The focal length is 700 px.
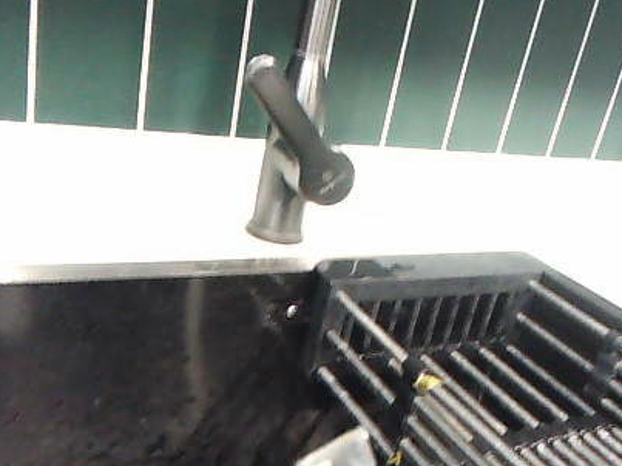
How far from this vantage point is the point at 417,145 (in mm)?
689

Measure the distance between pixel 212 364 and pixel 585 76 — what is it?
0.525 m

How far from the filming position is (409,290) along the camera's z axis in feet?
1.705

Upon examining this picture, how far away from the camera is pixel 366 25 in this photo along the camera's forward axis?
2.003 ft

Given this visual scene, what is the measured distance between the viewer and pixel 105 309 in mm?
437

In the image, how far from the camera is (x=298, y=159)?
46.6cm

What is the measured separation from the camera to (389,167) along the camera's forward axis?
0.668 meters

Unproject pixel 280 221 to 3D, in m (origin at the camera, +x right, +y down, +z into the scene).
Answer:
(-0.023, -0.009, 0.536)

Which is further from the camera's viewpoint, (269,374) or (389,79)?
(389,79)

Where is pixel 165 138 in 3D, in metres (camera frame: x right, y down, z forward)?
(-0.114, -0.075, 0.565)

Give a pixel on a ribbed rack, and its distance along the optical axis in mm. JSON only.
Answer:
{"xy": [582, 414], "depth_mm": 522}

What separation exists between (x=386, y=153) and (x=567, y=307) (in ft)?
0.739

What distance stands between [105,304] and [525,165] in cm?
49.6

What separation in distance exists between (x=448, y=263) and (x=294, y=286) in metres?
0.139

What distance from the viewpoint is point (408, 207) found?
69.7 cm

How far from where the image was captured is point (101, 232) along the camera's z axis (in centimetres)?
50.5

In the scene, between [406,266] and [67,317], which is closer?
[67,317]

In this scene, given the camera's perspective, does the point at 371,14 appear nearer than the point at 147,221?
No
